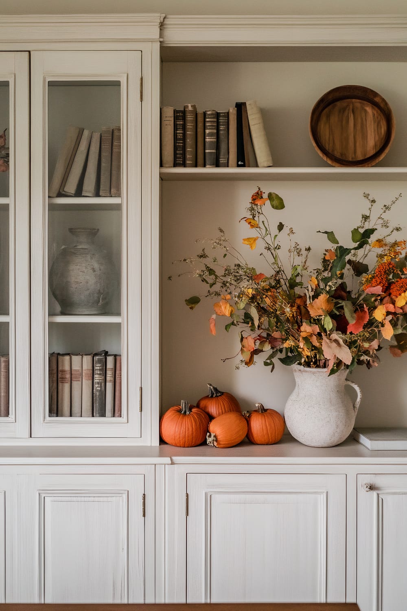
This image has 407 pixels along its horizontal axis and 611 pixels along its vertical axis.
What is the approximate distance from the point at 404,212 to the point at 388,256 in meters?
0.47

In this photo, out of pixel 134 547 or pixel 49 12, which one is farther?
pixel 49 12

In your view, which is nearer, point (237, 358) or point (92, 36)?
point (92, 36)

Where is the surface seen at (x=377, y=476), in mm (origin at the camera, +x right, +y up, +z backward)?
(562, -552, -1469)

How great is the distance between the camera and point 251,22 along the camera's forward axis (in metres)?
1.61

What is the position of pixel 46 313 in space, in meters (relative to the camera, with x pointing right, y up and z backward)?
(-0.55, -0.03, -1.60)

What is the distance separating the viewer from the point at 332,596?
1.44 m

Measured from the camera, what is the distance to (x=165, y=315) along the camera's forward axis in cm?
188

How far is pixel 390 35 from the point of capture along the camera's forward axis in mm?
1636

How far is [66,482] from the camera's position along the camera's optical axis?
4.82 ft

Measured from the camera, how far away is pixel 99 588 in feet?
4.77

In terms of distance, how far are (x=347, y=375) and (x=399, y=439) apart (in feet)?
1.13

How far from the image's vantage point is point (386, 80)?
1860 mm

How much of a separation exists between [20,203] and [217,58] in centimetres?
96

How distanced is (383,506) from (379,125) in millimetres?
1354

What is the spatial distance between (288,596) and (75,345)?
3.55ft

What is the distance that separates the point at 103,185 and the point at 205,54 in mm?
671

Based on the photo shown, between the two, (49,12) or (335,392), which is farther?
(49,12)

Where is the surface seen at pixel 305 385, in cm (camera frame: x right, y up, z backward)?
(35, -28, -158)

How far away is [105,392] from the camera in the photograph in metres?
1.61

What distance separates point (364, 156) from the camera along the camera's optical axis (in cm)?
171
